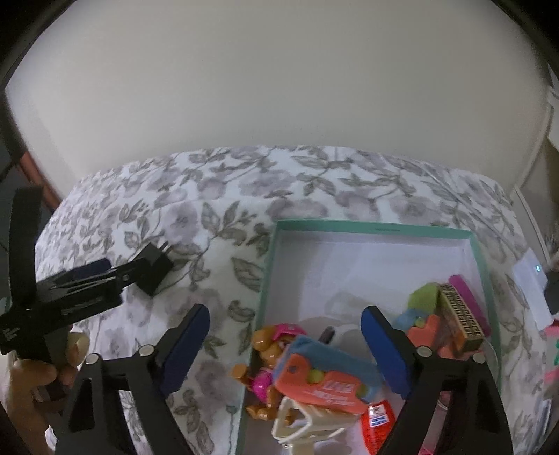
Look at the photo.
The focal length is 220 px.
### What's the depth of the surface at (232, 367) in this frame (centimetres)?
16.4 centimetres.

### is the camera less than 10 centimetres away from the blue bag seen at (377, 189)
Not in view.

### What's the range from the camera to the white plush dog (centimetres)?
No white plush dog in this image.

### What's the straight distance from the surface at (153, 237) over to the surface at (117, 313) (centimetres)?
11.7 centimetres.

### Point to a teal-rimmed box, then give the depth in centimetres.
(370, 225), 19.8 centimetres

